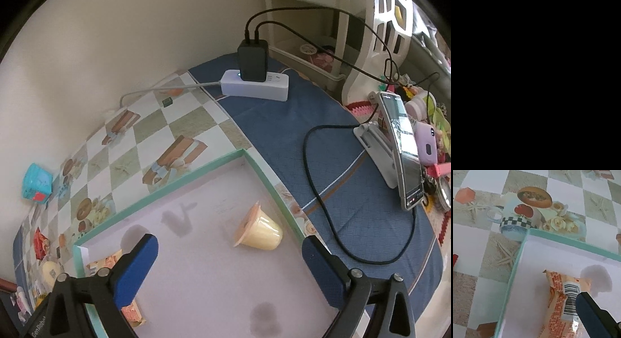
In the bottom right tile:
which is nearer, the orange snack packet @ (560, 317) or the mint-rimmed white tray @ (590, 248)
the orange snack packet
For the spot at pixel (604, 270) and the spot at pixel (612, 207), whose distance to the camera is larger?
the spot at pixel (612, 207)
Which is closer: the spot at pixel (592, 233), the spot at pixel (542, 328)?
the spot at pixel (542, 328)
